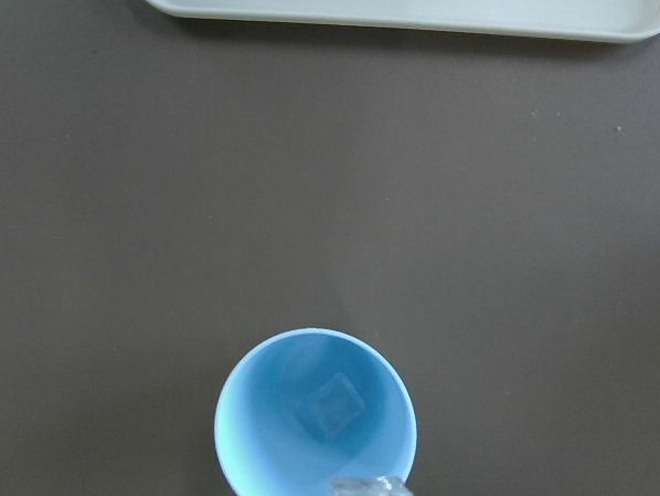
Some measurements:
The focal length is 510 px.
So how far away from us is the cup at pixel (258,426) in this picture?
The depth is 9.4 inches.
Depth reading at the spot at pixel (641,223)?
Roughly 10.9 inches.
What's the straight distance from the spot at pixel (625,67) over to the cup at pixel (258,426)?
I get 10.7 inches.
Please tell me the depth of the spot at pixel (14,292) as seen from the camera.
11.2 inches or so.
